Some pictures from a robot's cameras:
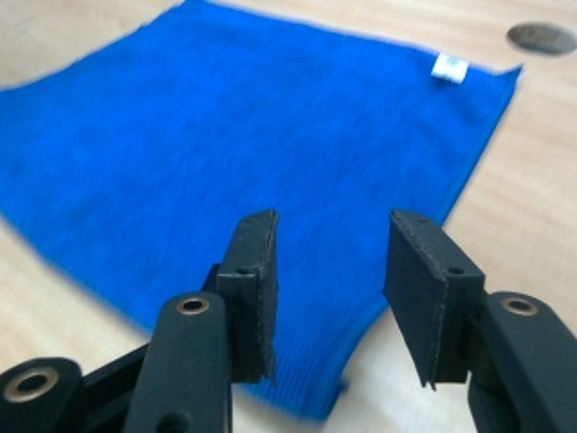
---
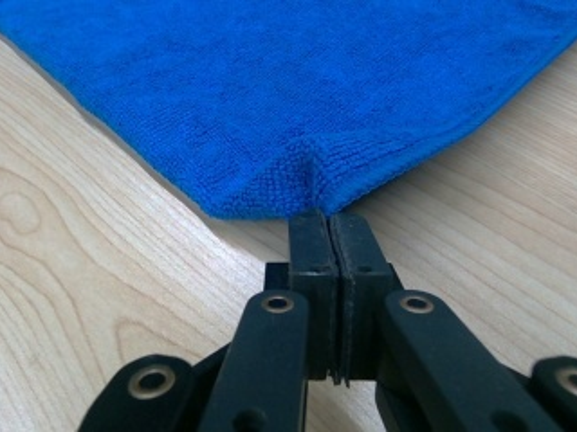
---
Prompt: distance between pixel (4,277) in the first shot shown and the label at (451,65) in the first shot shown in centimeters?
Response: Roughly 28.9 cm.

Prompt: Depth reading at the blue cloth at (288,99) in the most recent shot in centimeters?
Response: Roughly 17.0 cm.

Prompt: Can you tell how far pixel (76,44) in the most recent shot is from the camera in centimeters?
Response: Roughly 19.8 cm.

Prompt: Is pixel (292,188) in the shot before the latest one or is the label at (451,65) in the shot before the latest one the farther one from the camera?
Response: The label at (451,65) in the shot before the latest one.

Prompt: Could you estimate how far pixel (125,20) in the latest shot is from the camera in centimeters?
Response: Roughly 20.7 cm.

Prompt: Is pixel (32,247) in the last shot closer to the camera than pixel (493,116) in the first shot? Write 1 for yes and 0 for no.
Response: 1

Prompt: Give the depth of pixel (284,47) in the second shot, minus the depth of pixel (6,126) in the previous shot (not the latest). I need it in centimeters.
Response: -7.6 cm.

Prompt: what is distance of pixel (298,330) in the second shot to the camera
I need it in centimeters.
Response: Roughly 6.3 cm.

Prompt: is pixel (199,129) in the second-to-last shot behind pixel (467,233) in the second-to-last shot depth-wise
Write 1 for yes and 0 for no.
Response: 1

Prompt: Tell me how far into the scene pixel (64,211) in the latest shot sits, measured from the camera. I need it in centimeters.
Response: Roughly 14.9 cm.

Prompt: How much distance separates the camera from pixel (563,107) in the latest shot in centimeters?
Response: Roughly 16.1 cm.

